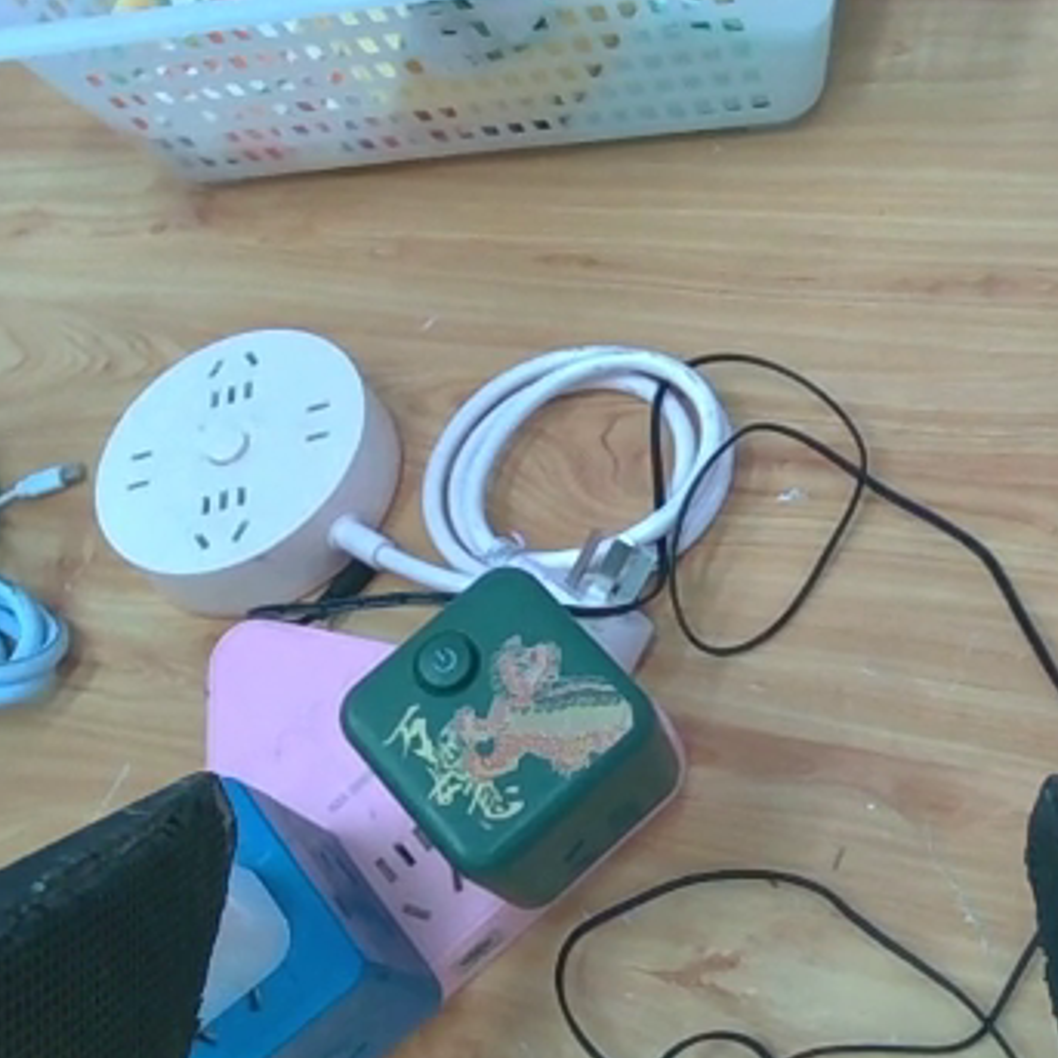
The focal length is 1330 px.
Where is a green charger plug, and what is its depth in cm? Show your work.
Location: (504, 726)
Opposite edges: (420, 631), (609, 852)
Size in the image = sqrt((609 - 420)^2 + (852 - 631)^2) = 291 px
Real size ≈ 7.0 cm
Depth = focal length * real size / size in the image = 1330 * 7.0 / 291 = 32.0 cm
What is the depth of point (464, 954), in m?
0.34
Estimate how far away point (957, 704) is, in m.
0.37
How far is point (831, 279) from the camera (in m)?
0.45
